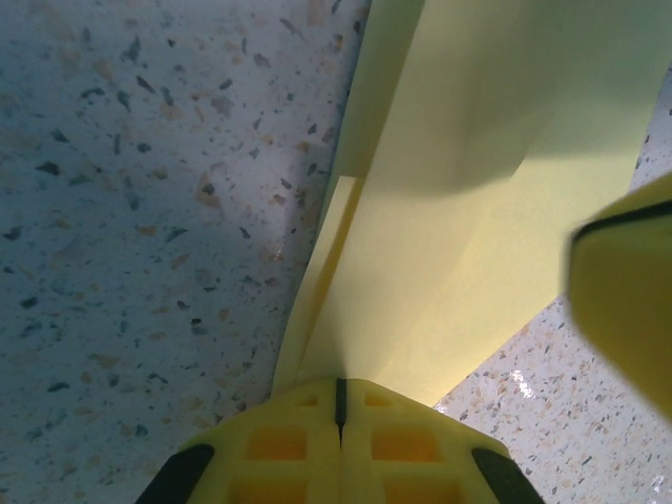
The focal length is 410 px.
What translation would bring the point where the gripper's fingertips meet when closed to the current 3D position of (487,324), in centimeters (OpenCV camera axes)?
(4.0, -1.4, 1.7)

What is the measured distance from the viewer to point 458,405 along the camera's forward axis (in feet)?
0.38

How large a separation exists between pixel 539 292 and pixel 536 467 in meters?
0.07

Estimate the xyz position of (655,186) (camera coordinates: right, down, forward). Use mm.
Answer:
(46, -9, 58)

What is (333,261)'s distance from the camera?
8.4 cm

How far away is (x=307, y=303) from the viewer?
8.5cm

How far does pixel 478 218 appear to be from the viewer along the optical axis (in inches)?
3.85

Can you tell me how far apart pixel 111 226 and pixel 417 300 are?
0.214ft

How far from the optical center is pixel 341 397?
7.9 centimetres

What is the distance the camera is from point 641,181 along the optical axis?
0.12 meters

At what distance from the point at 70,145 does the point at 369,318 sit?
64mm

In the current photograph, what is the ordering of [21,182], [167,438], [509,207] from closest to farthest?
1. [21,182]
2. [167,438]
3. [509,207]

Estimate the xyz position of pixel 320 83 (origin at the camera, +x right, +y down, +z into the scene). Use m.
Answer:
(-0.003, -0.031, 0.074)

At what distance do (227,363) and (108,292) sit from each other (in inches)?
1.03

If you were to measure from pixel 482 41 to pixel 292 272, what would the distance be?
0.203ft

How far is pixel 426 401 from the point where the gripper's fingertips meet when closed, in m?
0.03

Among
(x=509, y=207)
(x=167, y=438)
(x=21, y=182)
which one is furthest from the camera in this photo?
(x=509, y=207)

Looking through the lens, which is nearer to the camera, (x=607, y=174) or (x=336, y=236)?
(x=336, y=236)

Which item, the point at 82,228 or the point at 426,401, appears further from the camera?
the point at 426,401

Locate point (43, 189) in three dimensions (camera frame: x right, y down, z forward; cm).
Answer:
(-4.4, -0.9, 6.1)

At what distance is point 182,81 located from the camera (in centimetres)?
6.5

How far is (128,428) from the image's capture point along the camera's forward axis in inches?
3.00

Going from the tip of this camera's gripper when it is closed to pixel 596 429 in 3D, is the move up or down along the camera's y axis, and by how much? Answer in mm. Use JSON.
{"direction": "down", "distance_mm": 33}

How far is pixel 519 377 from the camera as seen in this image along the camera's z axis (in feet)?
0.40

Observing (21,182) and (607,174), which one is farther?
(607,174)

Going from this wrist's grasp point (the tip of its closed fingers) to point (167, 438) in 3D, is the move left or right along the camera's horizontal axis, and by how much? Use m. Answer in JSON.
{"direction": "left", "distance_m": 0.035}

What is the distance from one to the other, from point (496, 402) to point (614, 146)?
80 millimetres
